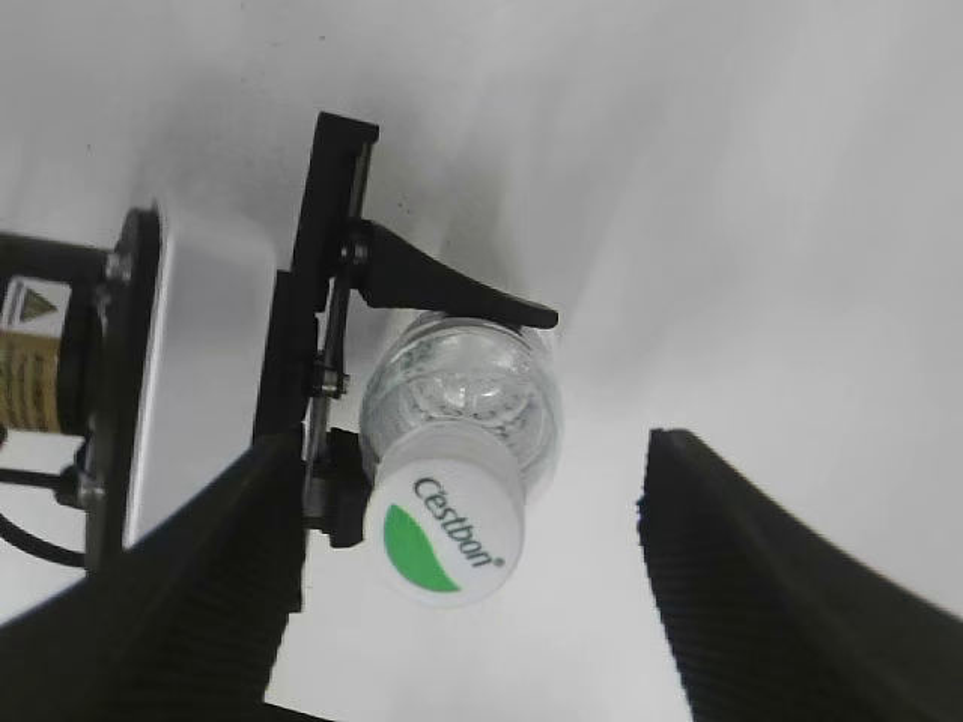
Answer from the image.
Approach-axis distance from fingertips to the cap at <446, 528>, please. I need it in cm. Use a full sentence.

Moving straight along its axis, the tool tip reaches the level of the cap at <446, 528> after 1.5cm.

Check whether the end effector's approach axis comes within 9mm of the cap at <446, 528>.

No.

